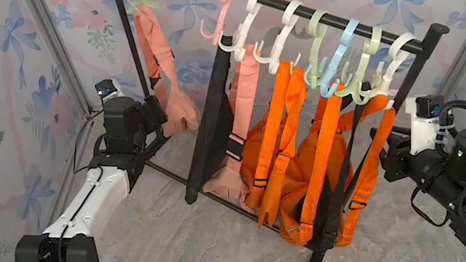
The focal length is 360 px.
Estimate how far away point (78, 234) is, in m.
0.48
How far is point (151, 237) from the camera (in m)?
0.95
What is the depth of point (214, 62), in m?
0.70
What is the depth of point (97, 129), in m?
1.20
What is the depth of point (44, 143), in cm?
102.9
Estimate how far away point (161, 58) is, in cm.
83.8
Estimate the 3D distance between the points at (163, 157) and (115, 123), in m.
0.46
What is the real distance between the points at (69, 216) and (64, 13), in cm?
71.7
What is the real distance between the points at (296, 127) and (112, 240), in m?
0.57
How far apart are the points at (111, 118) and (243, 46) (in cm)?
27.3
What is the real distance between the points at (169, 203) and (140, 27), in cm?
47.2
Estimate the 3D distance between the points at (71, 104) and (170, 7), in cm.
48.1
